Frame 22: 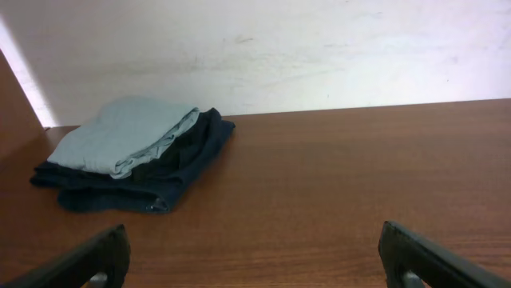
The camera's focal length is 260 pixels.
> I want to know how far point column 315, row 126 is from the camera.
~21.6 inches
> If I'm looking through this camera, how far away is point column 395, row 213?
~12.7 inches
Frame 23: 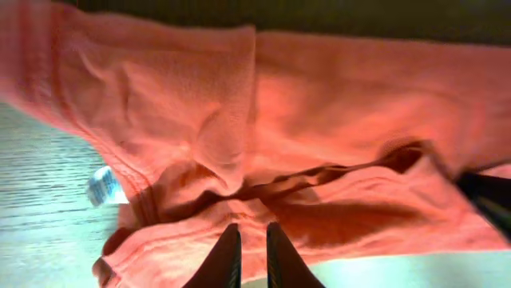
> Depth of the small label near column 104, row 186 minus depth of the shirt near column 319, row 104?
~1.4 inches
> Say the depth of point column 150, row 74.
~3.1 inches
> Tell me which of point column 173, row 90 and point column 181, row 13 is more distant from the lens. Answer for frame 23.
point column 181, row 13
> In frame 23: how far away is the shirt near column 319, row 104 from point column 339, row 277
~7.9 inches
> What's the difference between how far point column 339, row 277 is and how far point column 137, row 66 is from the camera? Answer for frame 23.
~6.2 inches
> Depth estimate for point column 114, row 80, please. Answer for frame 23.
~3.1 inches
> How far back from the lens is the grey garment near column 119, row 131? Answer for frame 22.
~17.1 inches
